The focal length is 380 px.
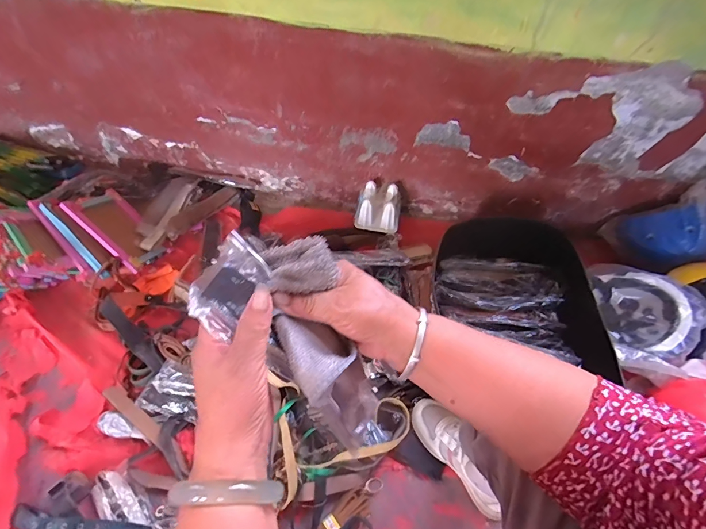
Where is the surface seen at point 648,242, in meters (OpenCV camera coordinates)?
(0.746, -0.056, 0.962)

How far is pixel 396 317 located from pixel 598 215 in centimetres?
100.3

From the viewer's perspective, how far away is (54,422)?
76.8 cm

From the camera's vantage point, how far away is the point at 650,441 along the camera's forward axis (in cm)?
26.8

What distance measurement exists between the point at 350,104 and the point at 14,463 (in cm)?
101.1

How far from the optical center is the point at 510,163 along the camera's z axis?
983mm

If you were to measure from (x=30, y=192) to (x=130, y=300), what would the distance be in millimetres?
527

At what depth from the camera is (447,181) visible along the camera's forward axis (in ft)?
3.495

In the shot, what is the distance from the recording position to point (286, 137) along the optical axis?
1027mm

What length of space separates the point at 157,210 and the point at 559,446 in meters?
1.073

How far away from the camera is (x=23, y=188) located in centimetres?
109.5

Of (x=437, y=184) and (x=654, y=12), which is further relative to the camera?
(x=437, y=184)

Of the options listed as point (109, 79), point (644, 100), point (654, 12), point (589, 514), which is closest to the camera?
point (589, 514)

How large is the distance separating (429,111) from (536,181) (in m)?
0.353

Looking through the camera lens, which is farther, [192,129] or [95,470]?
[192,129]

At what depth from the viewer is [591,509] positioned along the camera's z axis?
0.298 meters

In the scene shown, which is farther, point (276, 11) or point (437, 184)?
point (437, 184)

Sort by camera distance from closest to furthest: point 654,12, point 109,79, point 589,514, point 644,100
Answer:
point 589,514
point 654,12
point 644,100
point 109,79

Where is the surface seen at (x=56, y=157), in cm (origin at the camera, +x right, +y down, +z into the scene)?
(-94.2, -34.0, 120.9)

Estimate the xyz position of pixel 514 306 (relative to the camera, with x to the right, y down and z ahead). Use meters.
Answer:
(0.373, 0.098, 0.881)

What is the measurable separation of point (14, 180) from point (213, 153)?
55.5 cm

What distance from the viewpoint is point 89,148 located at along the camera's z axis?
118.6 centimetres

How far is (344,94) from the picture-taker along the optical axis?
0.906 m
